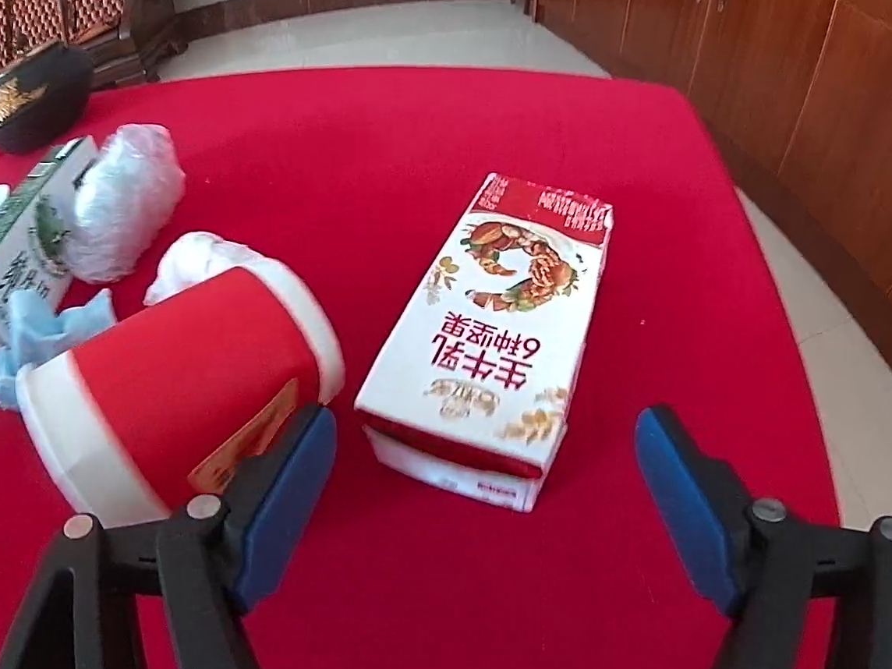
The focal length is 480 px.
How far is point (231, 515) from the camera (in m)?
0.065
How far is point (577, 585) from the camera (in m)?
0.111
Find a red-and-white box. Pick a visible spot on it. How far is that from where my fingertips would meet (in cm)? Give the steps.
Where the fingertips would meet: pixel (488, 414), depth ≈ 12.9 cm
Red-and-white box: pixel (468, 390), depth ≈ 11.8 cm
Ahead = object depth − fingertip depth = 11.8 − 12.9 = -1.1 cm
Right of the fingertips ≈ -0.5 cm
Down from the fingertips ≈ -1.0 cm
Straight-line distance = √(ahead² + right² + down²) = √((-1.1)² + (-0.5)² + (-1.0)²) = 1.6 cm
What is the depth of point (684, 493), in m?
0.080
